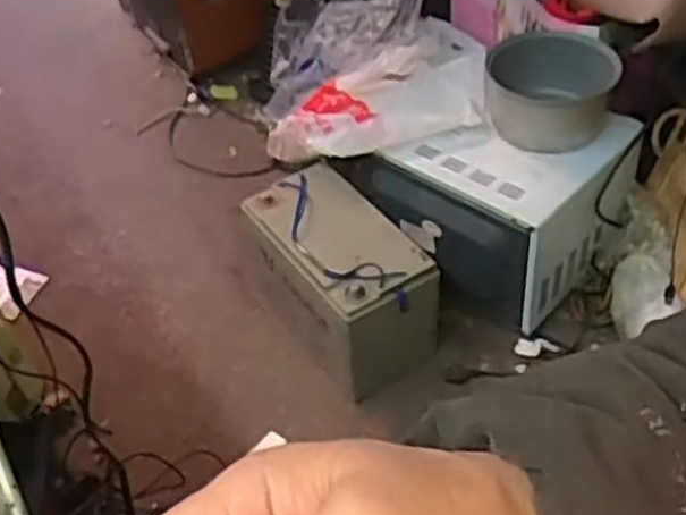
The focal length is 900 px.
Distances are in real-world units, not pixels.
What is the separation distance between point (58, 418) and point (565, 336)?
87.5cm

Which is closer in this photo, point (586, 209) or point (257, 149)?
point (586, 209)

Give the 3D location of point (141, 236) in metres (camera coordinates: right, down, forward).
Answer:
(-0.420, -0.043, 1.880)

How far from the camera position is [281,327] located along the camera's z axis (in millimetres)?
1674

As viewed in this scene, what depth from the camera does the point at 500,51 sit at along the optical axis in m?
1.598

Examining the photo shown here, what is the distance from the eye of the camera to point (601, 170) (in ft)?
4.829

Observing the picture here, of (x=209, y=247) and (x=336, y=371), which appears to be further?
(x=209, y=247)

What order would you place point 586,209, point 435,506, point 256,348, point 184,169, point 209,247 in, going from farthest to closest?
point 184,169 > point 209,247 > point 256,348 > point 586,209 > point 435,506

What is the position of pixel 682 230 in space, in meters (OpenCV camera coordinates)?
(0.541, -0.042, 1.431)

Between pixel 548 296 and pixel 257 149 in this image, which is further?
pixel 257 149

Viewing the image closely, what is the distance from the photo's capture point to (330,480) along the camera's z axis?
26.4cm

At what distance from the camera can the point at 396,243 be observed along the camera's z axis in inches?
56.56

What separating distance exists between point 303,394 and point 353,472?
130.6 cm

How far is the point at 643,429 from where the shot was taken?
29.1 cm

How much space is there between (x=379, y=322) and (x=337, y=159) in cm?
34.3

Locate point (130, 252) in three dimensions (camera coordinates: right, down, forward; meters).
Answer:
(-0.430, -0.010, 1.833)

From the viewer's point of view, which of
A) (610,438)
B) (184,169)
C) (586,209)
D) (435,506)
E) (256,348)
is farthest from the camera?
(184,169)

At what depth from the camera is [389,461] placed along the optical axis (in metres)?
0.266

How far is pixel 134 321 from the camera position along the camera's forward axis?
167.6 centimetres

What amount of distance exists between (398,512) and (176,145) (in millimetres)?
1913

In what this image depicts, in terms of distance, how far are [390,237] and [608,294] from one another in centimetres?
40.9

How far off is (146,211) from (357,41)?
24.32 inches

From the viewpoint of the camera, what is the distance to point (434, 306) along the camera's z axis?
1.437 meters
